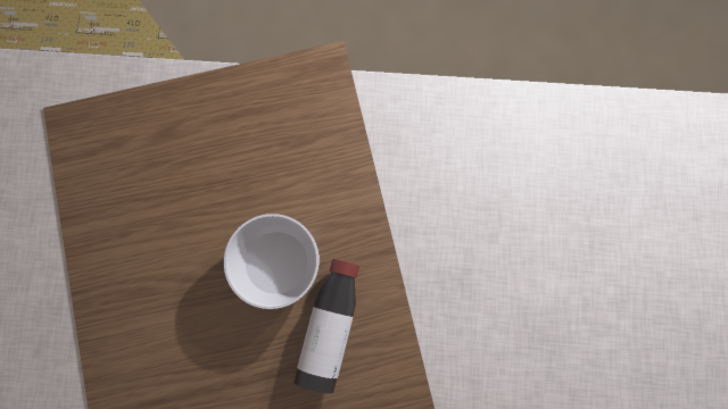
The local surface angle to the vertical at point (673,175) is 90°.
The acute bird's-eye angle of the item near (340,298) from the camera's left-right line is 76°.
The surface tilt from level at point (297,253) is 0°.
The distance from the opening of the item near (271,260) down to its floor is 3.3 centimetres.
